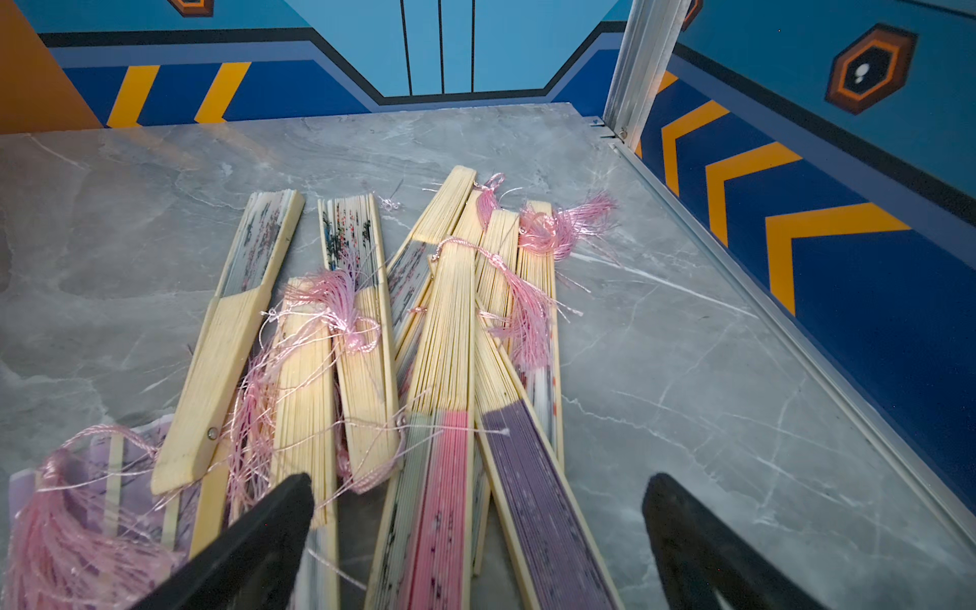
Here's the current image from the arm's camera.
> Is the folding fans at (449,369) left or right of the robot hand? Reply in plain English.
Left, that's it.
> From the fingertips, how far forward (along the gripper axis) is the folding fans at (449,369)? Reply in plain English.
2.7 inches ahead.
